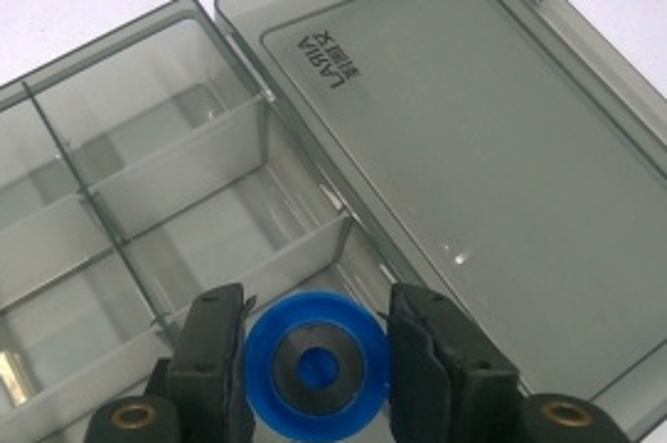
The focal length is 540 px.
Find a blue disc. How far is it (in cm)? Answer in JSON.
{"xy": [316, 343], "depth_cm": 9.2}
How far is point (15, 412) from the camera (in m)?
0.14
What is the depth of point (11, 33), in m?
0.23
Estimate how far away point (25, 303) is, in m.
0.19
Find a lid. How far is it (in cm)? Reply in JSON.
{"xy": [559, 215], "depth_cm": 20.1}
